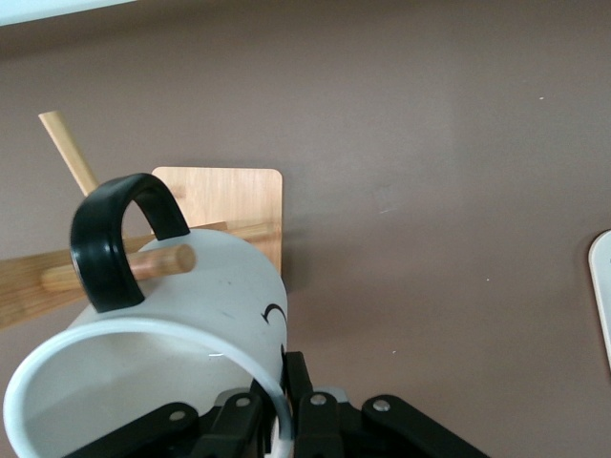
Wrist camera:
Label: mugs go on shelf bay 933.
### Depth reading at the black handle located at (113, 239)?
Roughly 10 cm from the viewpoint.

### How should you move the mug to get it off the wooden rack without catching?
Slide its handle gently off the peg

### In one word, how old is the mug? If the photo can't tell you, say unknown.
Unknown

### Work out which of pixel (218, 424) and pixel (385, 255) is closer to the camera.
Should be pixel (218, 424).

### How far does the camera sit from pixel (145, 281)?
That's 13 cm.

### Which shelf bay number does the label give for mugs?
The label says mugs go in shelf bay 933.

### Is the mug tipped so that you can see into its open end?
Yes, it is

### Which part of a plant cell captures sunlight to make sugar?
The chloroplast

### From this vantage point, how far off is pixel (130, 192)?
The camera is 12 cm from pixel (130, 192).

